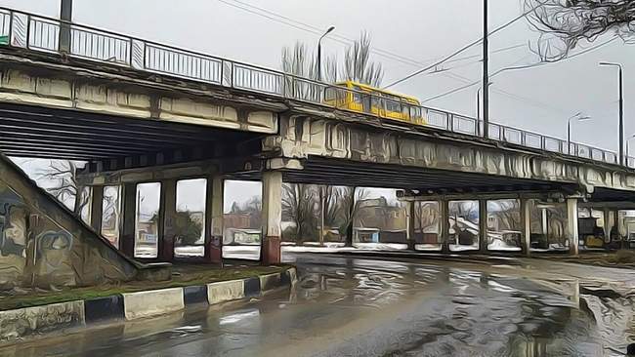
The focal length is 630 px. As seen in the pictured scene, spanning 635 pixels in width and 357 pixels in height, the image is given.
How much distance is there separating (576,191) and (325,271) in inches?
1013

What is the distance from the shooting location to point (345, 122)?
25.4 m

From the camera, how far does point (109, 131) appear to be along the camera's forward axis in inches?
888

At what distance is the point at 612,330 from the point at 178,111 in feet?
45.9

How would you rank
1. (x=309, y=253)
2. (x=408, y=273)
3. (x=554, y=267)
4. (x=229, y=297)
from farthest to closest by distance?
1. (x=309, y=253)
2. (x=554, y=267)
3. (x=408, y=273)
4. (x=229, y=297)

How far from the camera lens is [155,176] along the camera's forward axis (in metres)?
30.5

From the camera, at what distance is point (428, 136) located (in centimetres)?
2908

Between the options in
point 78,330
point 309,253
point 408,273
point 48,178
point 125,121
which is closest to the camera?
point 78,330

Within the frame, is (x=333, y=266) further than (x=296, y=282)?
Yes

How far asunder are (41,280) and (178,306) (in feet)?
9.97

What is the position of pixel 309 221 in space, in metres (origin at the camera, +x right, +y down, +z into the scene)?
(-0.88, 4.62, 66.75)

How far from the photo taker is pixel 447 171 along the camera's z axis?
32438 millimetres

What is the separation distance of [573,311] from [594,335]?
343 cm

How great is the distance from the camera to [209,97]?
2056 cm

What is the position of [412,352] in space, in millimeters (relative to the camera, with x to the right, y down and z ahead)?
(1429, 2616, 9422)

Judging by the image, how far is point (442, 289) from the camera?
64.4ft

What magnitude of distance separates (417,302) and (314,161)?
1250 centimetres

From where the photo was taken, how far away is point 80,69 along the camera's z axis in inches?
671

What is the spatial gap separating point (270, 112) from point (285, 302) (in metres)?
9.46

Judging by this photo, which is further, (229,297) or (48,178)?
(48,178)

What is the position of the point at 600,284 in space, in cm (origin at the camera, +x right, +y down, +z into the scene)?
(1030, 386, 2288)

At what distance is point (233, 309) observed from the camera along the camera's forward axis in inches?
571

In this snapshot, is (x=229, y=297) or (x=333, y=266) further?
(x=333, y=266)
